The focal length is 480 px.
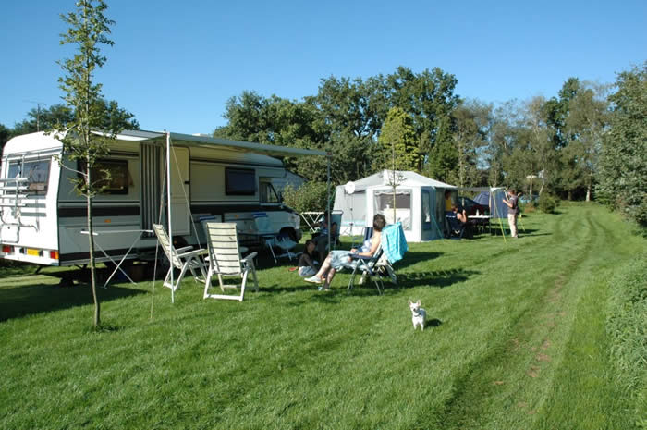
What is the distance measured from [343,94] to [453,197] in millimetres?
28578

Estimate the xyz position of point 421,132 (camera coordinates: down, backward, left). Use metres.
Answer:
(-7.79, -45.41, -9.32)

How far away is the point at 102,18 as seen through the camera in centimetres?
456

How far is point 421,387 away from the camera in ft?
11.5

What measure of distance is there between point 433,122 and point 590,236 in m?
30.3

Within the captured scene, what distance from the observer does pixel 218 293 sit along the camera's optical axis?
22.3 ft

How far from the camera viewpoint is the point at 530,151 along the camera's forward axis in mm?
42812

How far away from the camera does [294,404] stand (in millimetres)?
3250

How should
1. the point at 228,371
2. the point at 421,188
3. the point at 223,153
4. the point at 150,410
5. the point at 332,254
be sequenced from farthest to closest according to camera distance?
the point at 421,188 → the point at 223,153 → the point at 332,254 → the point at 228,371 → the point at 150,410

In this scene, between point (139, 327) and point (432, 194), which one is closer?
point (139, 327)

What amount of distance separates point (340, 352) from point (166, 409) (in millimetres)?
1623

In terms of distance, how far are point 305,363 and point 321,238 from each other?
15.1ft

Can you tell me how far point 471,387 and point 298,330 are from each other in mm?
1918

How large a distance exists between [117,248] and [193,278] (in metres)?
1.34

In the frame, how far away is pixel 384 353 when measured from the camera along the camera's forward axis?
425 cm

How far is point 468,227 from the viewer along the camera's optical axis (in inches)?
639

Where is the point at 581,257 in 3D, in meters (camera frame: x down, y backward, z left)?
(0.95, -10.69, -5.76)

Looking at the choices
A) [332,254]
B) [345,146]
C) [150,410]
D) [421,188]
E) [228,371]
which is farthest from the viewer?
[345,146]

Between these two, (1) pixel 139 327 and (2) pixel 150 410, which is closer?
(2) pixel 150 410

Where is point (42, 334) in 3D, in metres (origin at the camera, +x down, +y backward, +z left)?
(1.19, -4.79, 2.80)

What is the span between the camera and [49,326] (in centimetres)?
504

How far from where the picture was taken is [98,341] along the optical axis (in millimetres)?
4551

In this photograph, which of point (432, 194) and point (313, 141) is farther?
point (313, 141)
